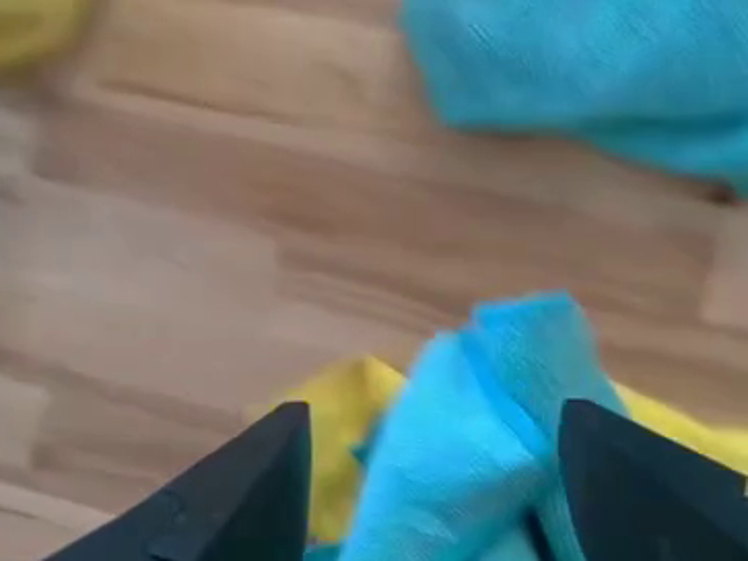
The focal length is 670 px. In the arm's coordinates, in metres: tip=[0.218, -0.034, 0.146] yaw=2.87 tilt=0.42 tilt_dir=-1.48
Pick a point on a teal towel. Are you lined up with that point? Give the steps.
Teal towel: pixel (672, 52)
Going straight down, the gripper lands at: (463, 391)
Offset right in the picture ≈ 0.071 m
Offset up in the picture ≈ 0.116 m
Picture right, in the arm's axes = (cos(yaw), sin(yaw)) = (cos(2.87), sin(2.87)) = (-0.963, 0.268)
Picture up, in the arm's axes = (-sin(yaw), cos(yaw)) = (-0.268, -0.963)
Move = offset right × picture right + offset up × picture up = 0.071 × (-0.963, 0.268) + 0.116 × (-0.268, -0.963) = (-0.099, -0.093) m
Target = tip + move = (0.218, -0.034) + (-0.099, -0.093) = (0.119, -0.127) m
Distance to move = √((-0.099)² + (-0.093)²) = 0.136 m
Lined up (within 0.02 m)? 0.136 ≥ 0.02, so no
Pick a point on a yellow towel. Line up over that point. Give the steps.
Yellow towel: pixel (349, 394)
Going straight down, the gripper lands at: (463, 391)
Offset right in the picture ≈ -0.048 m
Offset up in the picture ≈ -0.008 m
Picture right, in the arm's axes = (cos(yaw), sin(yaw)) = (cos(2.87), sin(2.87)) = (-0.963, 0.268)
Picture up, in the arm's axes = (-sin(yaw), cos(yaw)) = (-0.268, -0.963)
Move = offset right × picture right + offset up × picture up = -0.048 × (-0.963, 0.268) + (-0.008) × (-0.268, -0.963) = (0.048, -0.005) m
Target = tip + move = (0.218, -0.034) + (0.048, -0.005) = (0.266, -0.039) m
Distance to move = √(0.048² + (-0.005)²) = 0.048 m
Already lined up (within 0.02 m)? 0.048 ≥ 0.02, so no
